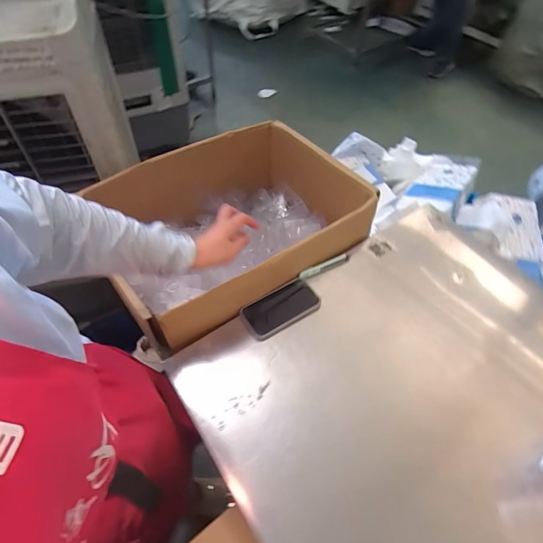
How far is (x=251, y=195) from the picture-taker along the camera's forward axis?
102.5 cm

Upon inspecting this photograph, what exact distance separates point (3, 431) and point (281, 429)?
43.7 centimetres

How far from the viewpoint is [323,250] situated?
2.347ft

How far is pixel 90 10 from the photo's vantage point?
1.164 m

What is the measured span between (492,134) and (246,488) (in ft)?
8.587

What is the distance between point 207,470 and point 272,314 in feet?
2.705

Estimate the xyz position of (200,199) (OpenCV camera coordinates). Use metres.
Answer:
(-0.204, -0.207, 1.020)

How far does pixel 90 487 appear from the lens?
12.30 inches

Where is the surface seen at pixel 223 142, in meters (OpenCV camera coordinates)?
(-0.120, -0.322, 0.888)

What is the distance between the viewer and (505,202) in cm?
118.0

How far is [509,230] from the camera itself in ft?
3.761

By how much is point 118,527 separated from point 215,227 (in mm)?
405

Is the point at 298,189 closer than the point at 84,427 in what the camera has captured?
No

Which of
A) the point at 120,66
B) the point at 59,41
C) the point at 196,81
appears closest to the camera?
the point at 59,41

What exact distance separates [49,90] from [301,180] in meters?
0.598

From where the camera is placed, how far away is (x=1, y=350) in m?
0.216

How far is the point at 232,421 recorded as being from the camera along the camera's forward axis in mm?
566

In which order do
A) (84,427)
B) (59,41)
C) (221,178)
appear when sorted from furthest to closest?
1. (221,178)
2. (59,41)
3. (84,427)

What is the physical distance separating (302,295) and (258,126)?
1.474ft

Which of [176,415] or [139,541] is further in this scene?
[176,415]

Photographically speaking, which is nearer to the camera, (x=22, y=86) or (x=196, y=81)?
(x=22, y=86)

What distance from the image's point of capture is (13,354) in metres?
0.224

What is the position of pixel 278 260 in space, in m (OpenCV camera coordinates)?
(0.012, -0.020, 0.664)
